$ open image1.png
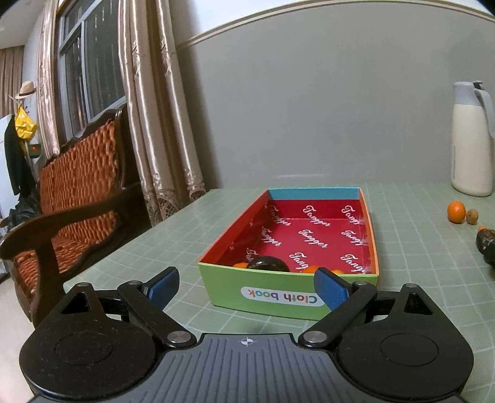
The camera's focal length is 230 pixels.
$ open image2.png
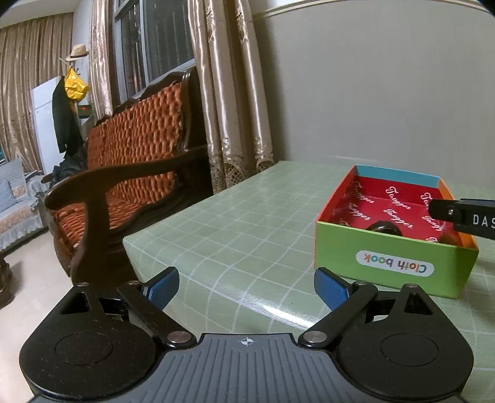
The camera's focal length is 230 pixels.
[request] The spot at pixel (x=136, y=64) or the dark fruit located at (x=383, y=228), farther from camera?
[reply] The spot at pixel (x=136, y=64).
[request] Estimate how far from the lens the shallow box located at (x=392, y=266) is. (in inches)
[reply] 7.1 inches.
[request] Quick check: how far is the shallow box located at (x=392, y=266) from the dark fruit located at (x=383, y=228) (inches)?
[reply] 1.5 inches.
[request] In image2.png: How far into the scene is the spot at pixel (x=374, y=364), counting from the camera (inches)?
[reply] 1.7 inches.
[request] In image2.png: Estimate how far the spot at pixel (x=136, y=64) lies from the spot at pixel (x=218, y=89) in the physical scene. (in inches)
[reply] 56.4 inches.
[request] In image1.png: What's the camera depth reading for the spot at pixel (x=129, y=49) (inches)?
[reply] 22.6 inches.
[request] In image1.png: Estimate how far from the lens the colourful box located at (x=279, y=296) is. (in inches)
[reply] 7.8 inches.
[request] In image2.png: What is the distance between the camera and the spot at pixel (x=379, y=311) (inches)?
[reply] 3.2 inches.
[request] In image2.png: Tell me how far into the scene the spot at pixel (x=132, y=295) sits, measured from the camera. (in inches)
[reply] 3.2 inches.
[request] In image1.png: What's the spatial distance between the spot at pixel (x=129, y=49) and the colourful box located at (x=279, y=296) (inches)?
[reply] 33.9 inches.
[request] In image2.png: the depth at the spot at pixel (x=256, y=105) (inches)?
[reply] 27.0 inches.
